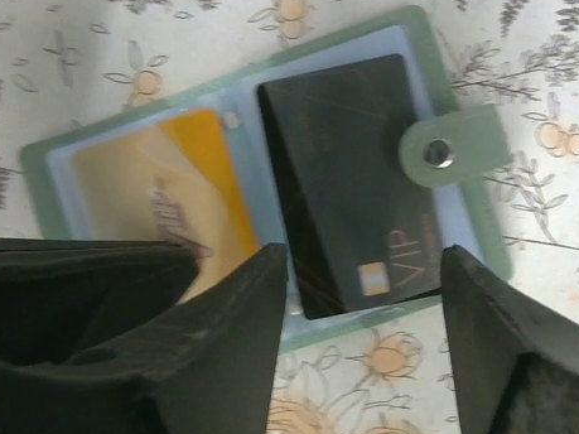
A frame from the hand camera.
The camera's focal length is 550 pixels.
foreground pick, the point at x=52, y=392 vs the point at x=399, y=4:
the point at x=52, y=392
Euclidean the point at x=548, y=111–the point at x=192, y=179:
0.130 m
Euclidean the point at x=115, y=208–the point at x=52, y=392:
0.170 m
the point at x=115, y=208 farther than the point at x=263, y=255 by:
0.075 m
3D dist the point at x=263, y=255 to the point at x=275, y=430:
0.103 m
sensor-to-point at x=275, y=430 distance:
0.211 m
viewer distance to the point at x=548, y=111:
0.184 m
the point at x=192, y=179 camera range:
0.201 m
